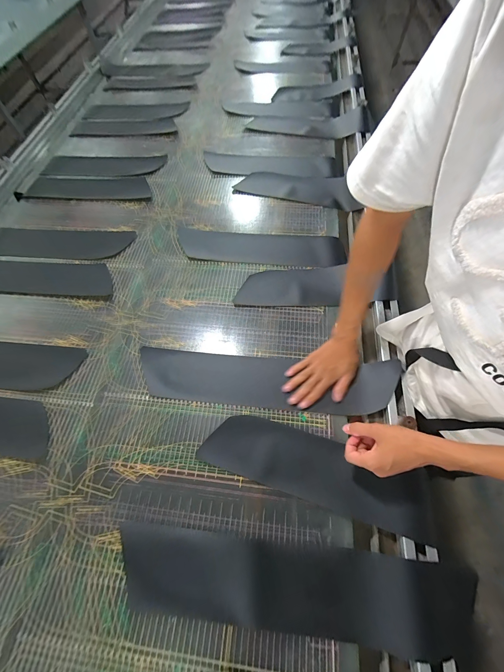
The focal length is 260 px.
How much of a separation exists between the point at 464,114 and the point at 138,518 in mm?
699

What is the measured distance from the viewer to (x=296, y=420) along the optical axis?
53.6cm

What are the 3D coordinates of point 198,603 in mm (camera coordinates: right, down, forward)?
(-88, 438, 422)

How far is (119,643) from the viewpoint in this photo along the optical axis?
1.346ft

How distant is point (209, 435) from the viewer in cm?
52.7

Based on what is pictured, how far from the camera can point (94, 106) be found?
116.7cm

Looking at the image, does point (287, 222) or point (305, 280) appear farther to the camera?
point (287, 222)

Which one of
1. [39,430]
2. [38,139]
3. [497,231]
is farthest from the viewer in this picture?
[38,139]

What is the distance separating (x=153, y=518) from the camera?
1.561 feet

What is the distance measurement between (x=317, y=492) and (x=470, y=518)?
1.007 meters

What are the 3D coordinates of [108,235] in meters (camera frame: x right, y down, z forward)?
(-0.445, -0.311, 0.798)

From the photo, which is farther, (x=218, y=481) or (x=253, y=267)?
(x=253, y=267)

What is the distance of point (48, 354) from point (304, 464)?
0.649 metres

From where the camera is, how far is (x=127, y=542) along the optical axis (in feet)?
1.526

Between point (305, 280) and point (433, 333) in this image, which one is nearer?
point (433, 333)

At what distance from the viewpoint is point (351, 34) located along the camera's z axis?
151.9 centimetres

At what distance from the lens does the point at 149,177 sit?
924 mm

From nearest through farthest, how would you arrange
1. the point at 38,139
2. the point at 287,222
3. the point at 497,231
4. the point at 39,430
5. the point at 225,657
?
1. the point at 497,231
2. the point at 225,657
3. the point at 39,430
4. the point at 287,222
5. the point at 38,139

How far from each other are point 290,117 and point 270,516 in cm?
139.3

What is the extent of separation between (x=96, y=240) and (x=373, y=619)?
1.067 m

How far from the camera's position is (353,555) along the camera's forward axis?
0.432 meters

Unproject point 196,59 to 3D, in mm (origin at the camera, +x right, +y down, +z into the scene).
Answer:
(-314, -1571, 1462)

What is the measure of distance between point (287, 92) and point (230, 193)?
29.63 inches
